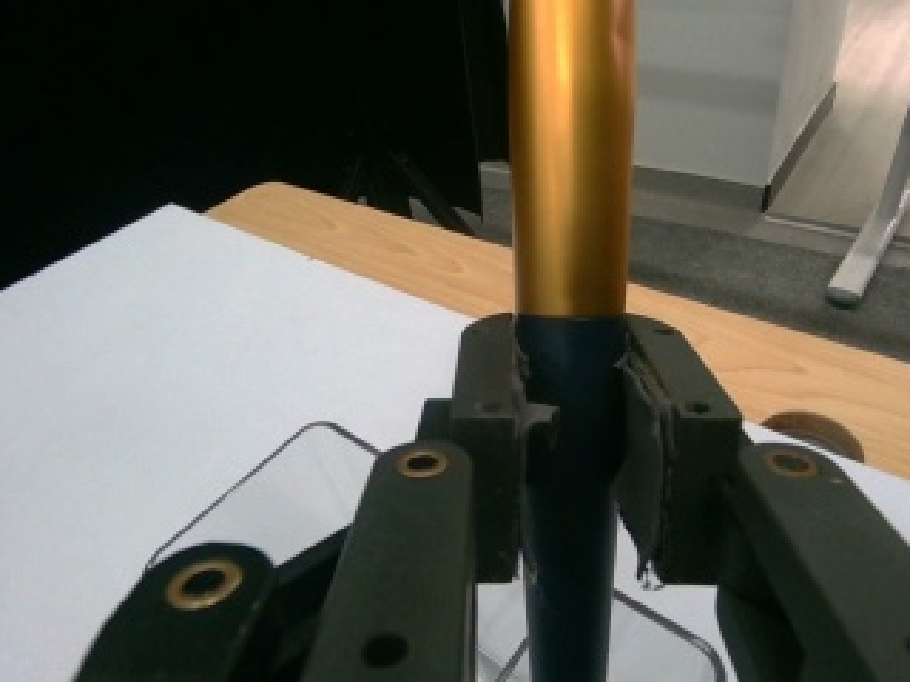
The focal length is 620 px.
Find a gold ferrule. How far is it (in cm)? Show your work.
Location: (570, 35)
Edges: (513, 159), (629, 159)
Span in the image = 629 - 513 = 116 px
Actual span ≈ 1.6 cm
Distance = focal length × actual span / span in the image = 620 × 1.6 / 116 = 8.6 cm
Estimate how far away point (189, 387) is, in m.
0.36
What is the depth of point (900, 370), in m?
0.33
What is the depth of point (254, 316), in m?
0.40
